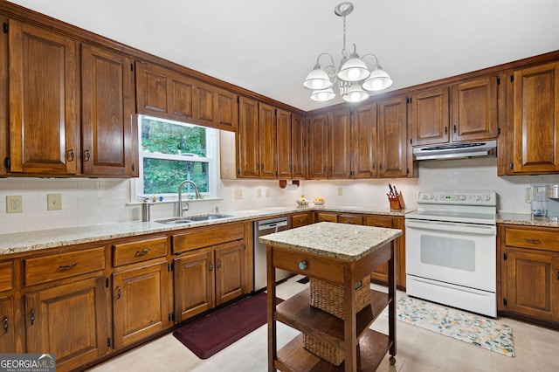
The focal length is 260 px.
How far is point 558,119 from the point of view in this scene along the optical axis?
2359 millimetres

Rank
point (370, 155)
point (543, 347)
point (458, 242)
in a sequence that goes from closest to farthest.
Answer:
1. point (543, 347)
2. point (458, 242)
3. point (370, 155)

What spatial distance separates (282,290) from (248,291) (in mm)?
429

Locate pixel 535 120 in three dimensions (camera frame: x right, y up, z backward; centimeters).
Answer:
(245, 62, -247)

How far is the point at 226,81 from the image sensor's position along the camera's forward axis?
290 centimetres

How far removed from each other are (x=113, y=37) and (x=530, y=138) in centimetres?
382

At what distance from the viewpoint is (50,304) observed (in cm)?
162

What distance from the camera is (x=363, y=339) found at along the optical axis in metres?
1.83

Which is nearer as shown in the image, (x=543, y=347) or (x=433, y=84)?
(x=543, y=347)

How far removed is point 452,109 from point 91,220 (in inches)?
150

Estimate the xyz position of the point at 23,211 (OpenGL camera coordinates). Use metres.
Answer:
(-1.91, -0.19, -1.93)

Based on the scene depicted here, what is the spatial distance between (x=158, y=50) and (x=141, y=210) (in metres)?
1.46

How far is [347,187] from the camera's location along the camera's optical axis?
418cm

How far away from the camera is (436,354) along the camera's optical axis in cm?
194

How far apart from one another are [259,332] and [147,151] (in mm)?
2073

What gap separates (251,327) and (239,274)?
595 mm

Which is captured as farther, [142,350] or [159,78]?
[159,78]

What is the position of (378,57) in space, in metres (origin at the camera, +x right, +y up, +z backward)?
(0.90, 1.17, -2.35)

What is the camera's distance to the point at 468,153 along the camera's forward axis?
2.79 metres

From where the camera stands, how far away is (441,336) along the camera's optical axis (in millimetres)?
2156

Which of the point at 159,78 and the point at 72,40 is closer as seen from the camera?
the point at 72,40

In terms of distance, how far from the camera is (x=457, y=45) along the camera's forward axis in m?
2.18

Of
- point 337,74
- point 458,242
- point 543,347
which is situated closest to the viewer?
point 337,74
